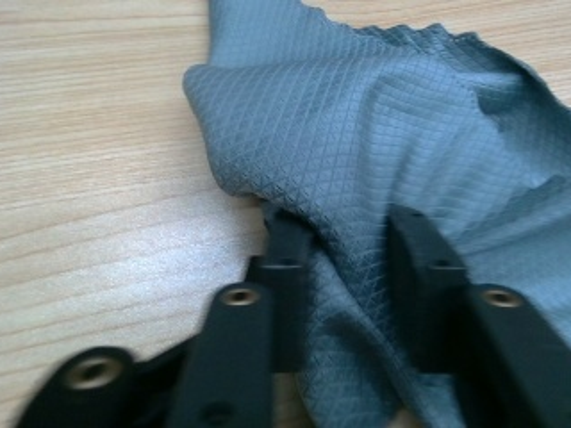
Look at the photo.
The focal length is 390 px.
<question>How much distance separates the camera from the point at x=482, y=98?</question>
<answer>4.4 in</answer>
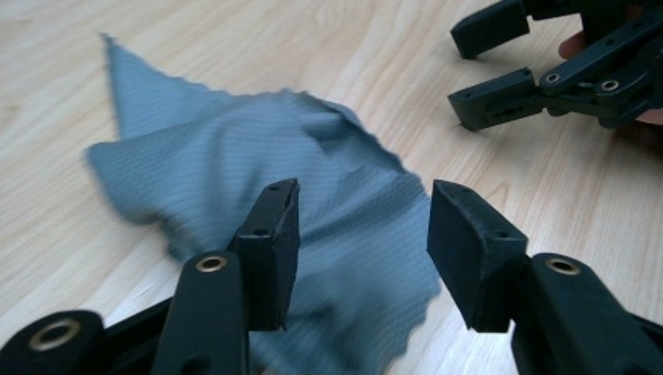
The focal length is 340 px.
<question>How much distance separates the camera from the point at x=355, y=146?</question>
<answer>6.7 in</answer>
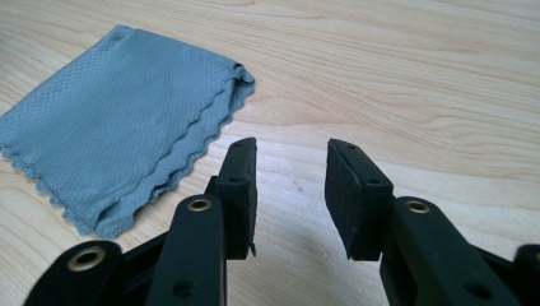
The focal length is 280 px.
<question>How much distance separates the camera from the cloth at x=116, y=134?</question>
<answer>6.7 in</answer>
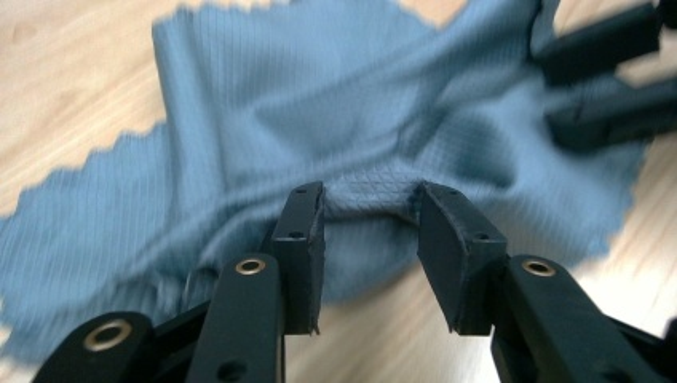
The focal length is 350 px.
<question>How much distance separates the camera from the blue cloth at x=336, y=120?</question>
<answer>5.6 in</answer>
